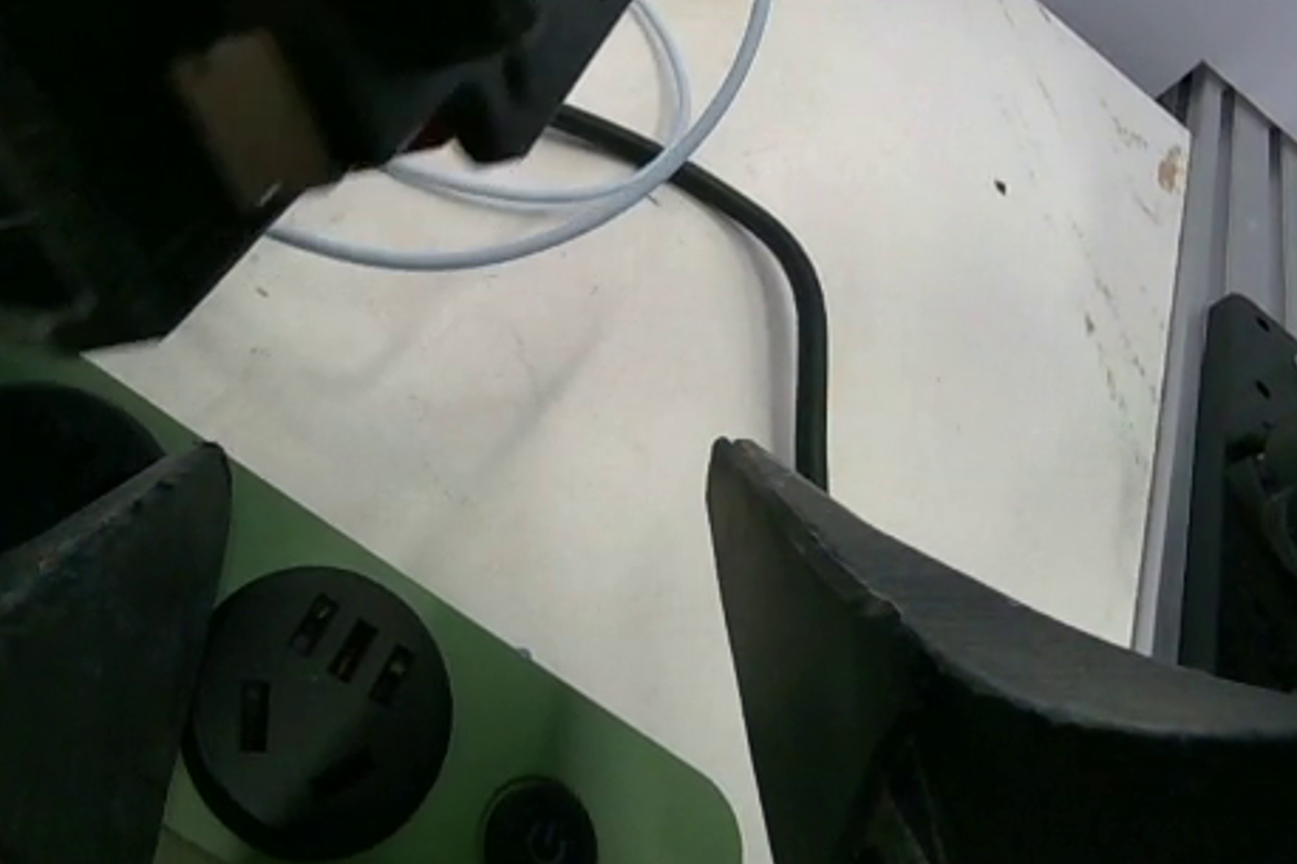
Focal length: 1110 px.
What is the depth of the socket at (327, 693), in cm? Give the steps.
Real span ≈ 3.7 cm
Edges: (289, 860), (355, 573)
Span in pixels = √((355 - 289)² + (860 - 573)²) = 294 px
Distance = focal length · real span / span in pixels = 1110 · 3.7 / 294 = 14.0 cm
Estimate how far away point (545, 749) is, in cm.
15.5
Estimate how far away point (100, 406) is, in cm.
15.1
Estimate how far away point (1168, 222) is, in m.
0.432
